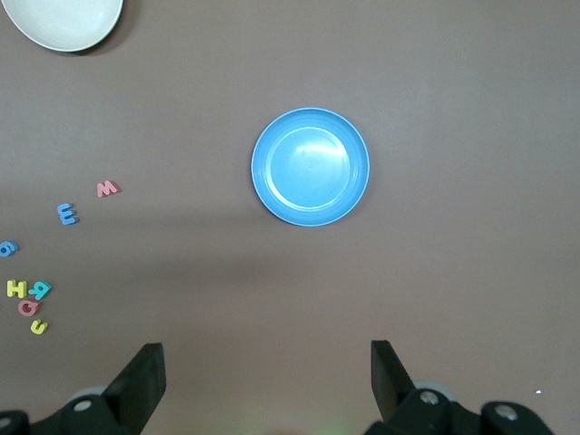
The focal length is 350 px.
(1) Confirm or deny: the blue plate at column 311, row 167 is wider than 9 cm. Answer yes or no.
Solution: yes
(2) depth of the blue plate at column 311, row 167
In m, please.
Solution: 0.602 m
